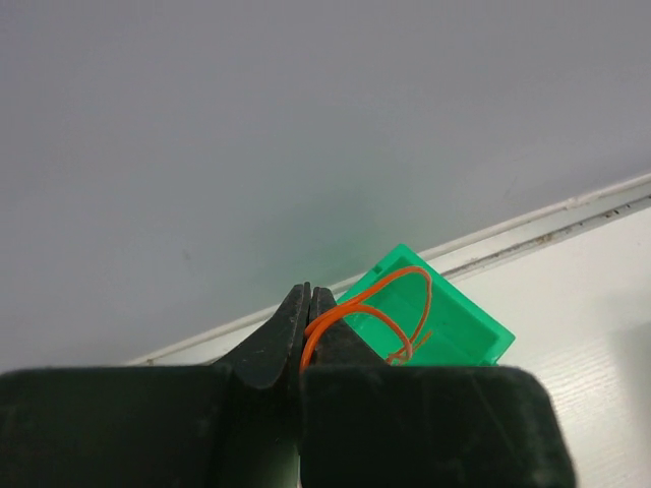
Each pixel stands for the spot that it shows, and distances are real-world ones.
Operator: What is the direct line distance between the spot at pixel 353,164 and the spot at pixel 597,325? Answer in a sentence.
Robot: The distance from the spot at pixel 353,164 to the spot at pixel 597,325 is 30.1 centimetres.
Operator: Using depth, how far is the spot at pixel 292,143 from the spot at pixel 461,128? Answer in a sentence.
Robot: The spot at pixel 292,143 and the spot at pixel 461,128 sit about 12.8 centimetres from each other.
Operator: Could you work out the distance between the spot at pixel 395,242 and the spot at pixel 194,248? Answer in a sentence.
Robot: The spot at pixel 395,242 and the spot at pixel 194,248 are 19.7 centimetres apart.
Operator: Would you say the spot at pixel 461,128 lies more than 20 centimetres from where the camera is? (yes/no)
Robot: yes
Operator: Seen from the camera, which is farther off, the spot at pixel 597,325 or the spot at pixel 353,164? Answer in a sentence.
Robot: Given the spot at pixel 597,325 and the spot at pixel 353,164, the farther one from the lens is the spot at pixel 597,325.
